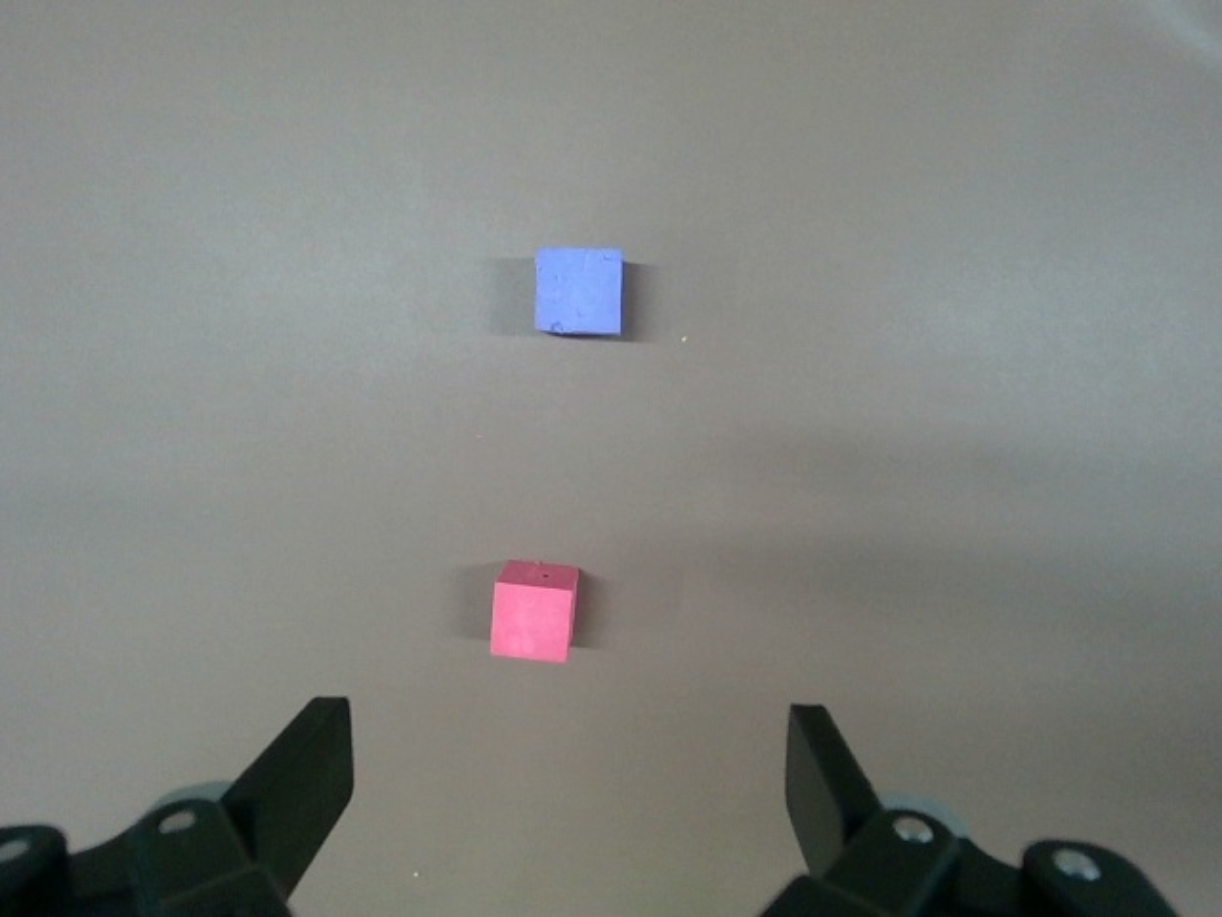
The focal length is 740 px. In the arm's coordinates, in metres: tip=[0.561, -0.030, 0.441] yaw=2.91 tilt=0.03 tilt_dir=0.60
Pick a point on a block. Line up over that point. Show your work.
Block: at (537, 593)
Going straight down, the gripper lands at: (615, 483)
Offset right in the image: about -0.059 m
Offset up in the image: about -0.076 m
Image right, in the arm's axes = (cos(yaw), sin(yaw)) = (cos(2.91), sin(2.91)) = (-0.973, 0.230)
Image up, in the arm's axes = (-sin(yaw), cos(yaw)) = (-0.230, -0.973)
Move = offset right * image right + offset up * image up = -0.059 * (-0.973, 0.230) + (-0.076) * (-0.230, -0.973) = (0.075, 0.060) m
New position = tip + move = (0.561, -0.030) + (0.075, 0.060) = (0.636, 0.030) m
Length of the move = sqrt(0.075^2 + 0.060^2) = 0.096 m
Already lined up (within 0.02 m)? 0.096 >= 0.02, so no
